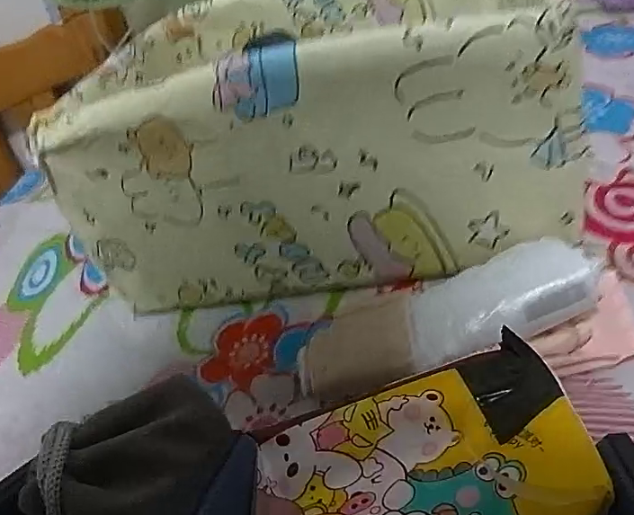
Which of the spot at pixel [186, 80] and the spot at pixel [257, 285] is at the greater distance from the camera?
The spot at pixel [257, 285]

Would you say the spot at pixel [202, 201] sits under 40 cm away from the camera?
Yes

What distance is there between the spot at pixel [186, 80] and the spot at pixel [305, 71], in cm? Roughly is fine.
4 cm

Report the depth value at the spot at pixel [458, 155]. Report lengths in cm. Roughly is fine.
16 cm

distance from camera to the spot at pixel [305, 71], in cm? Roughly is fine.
15 cm

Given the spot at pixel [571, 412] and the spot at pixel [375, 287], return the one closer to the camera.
The spot at pixel [571, 412]

